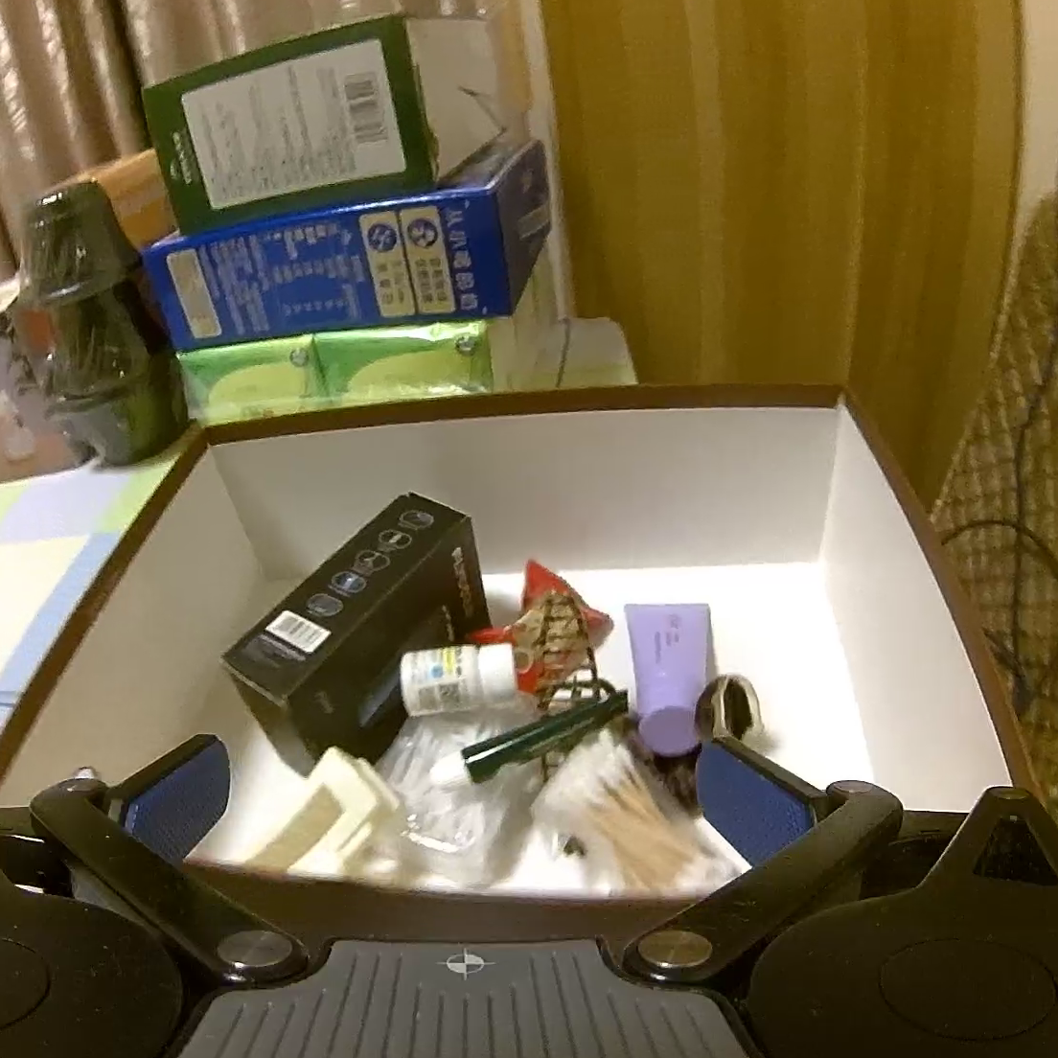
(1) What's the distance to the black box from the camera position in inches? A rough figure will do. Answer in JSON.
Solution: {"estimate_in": 11}
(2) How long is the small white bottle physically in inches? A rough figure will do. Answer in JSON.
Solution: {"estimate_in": 2}
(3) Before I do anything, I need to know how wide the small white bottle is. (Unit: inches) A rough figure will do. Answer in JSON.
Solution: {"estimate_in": 1}
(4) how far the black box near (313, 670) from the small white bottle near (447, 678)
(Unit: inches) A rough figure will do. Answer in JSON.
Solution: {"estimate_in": 2}
